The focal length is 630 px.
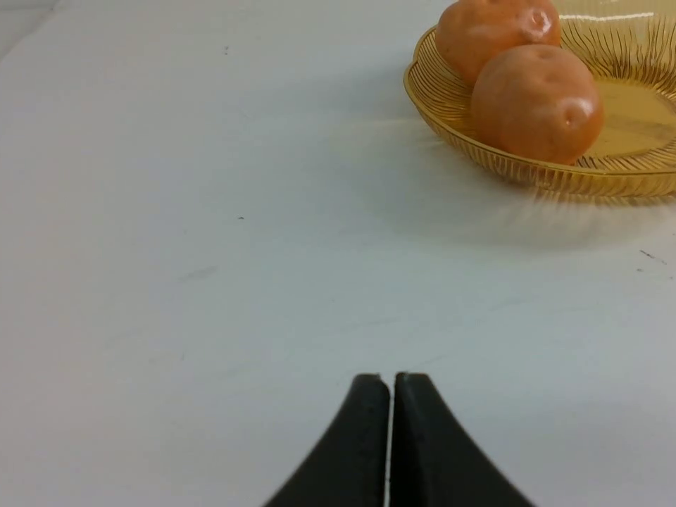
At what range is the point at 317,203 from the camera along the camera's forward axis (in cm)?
38.0

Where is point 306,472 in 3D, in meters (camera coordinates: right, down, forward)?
(-0.004, 0.028, 0.081)

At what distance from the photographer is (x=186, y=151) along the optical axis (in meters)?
0.440

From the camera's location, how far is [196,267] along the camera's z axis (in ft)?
1.140

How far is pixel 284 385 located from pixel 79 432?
0.288 ft

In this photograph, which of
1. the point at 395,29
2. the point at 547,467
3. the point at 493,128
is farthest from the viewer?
the point at 395,29

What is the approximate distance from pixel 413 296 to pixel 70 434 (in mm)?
164

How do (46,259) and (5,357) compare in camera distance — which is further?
(46,259)

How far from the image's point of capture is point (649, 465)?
0.232m

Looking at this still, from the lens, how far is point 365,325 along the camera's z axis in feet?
0.993

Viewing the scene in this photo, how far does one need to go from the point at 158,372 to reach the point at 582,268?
0.692ft

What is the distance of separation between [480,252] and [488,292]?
0.030 m

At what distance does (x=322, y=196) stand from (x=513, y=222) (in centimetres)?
11.4

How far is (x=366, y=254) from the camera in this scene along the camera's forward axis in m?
0.341

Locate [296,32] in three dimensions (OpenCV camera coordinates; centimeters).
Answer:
(-3.7, -19.9, 57.9)

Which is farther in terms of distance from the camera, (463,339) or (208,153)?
(208,153)

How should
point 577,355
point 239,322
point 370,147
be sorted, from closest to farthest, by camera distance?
1. point 577,355
2. point 239,322
3. point 370,147

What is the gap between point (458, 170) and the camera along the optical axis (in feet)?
1.278

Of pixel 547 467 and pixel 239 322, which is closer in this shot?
pixel 547 467

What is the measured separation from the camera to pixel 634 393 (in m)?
0.256

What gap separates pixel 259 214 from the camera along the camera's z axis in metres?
0.378

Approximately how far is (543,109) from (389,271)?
12.0cm

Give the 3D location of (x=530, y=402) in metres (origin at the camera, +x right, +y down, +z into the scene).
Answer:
(0.080, 0.062, 0.259)
